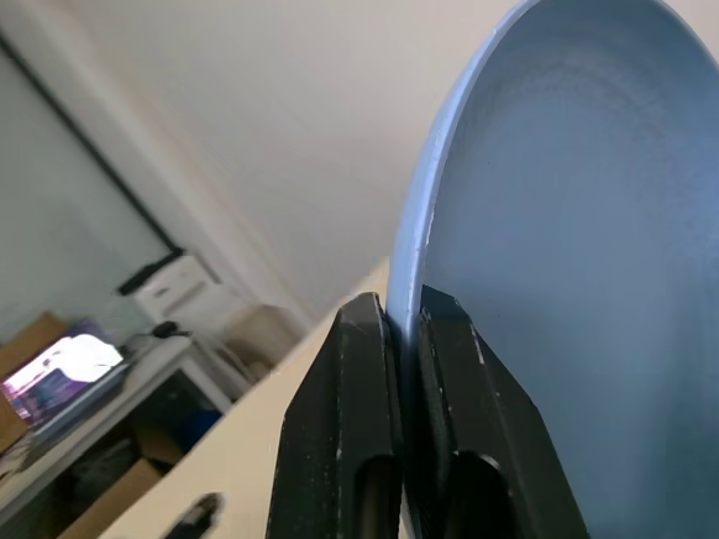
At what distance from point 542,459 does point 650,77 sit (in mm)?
145

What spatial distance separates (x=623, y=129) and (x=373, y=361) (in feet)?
0.456

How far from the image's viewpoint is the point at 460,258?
11.4 cm

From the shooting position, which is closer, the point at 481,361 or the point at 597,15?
the point at 481,361

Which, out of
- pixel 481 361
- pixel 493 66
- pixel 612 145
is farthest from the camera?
pixel 612 145

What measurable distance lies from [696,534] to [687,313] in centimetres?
7.5

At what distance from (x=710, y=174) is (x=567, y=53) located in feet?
0.288

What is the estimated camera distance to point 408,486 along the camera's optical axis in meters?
0.073

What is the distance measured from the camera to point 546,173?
142mm

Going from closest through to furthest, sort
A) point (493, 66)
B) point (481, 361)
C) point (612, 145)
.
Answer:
point (481, 361) < point (493, 66) < point (612, 145)

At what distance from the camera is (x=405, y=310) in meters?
0.077

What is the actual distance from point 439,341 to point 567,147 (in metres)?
0.103

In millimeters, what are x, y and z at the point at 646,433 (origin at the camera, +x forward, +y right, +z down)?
(165, 97, 55)

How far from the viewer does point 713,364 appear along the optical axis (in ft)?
0.589

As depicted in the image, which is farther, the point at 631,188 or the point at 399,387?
the point at 631,188

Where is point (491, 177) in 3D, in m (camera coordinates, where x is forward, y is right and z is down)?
(0.124, 0.033, -0.023)

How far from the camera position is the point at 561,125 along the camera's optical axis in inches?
5.67

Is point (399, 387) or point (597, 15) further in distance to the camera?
point (597, 15)

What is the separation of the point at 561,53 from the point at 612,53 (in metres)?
0.024

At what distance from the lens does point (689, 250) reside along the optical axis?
18.6cm

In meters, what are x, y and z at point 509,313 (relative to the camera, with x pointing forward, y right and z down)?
(0.126, 0.038, 0.011)

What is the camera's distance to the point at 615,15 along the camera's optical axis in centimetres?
13.4

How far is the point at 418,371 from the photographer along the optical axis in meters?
0.073
